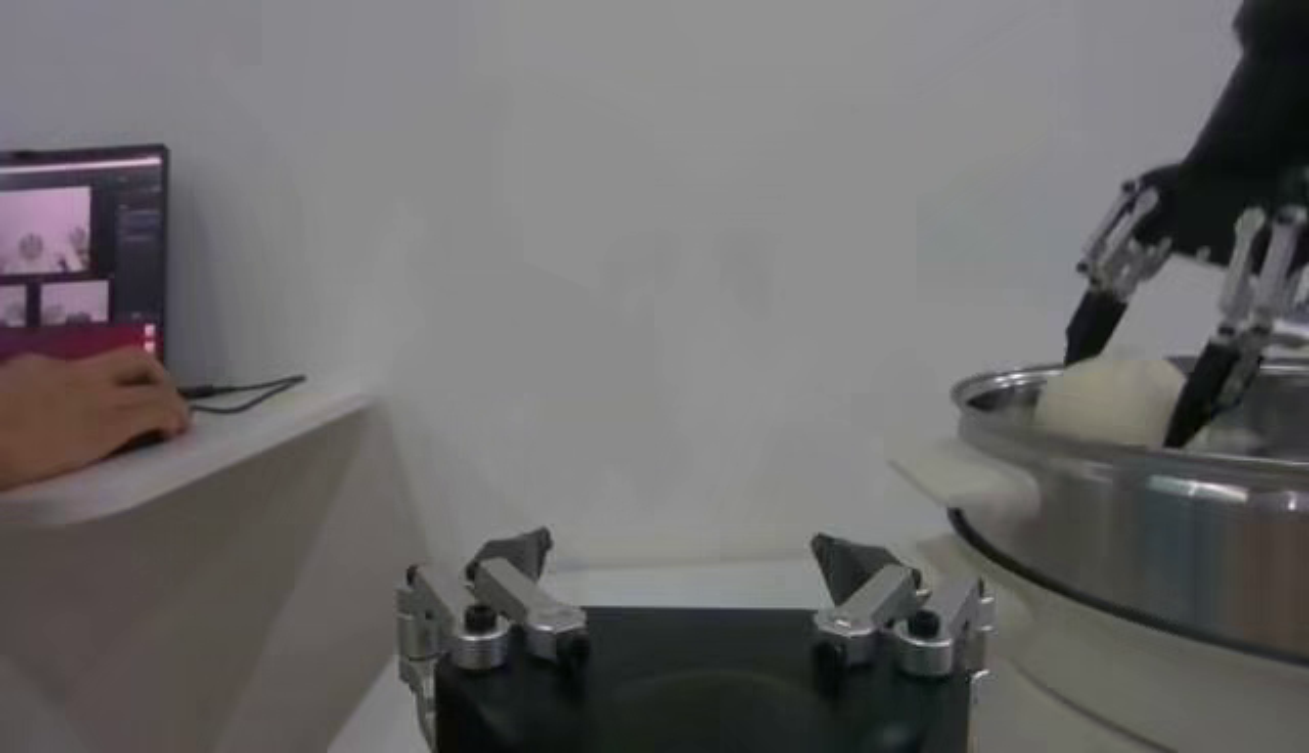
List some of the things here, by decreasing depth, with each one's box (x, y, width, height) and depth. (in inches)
- black laptop: [0, 145, 168, 215]; 25.3 in
- white electric cooker: [894, 362, 415, 391]; 10.8 in
- metal steamer pot: [937, 362, 372, 303]; 10.1 in

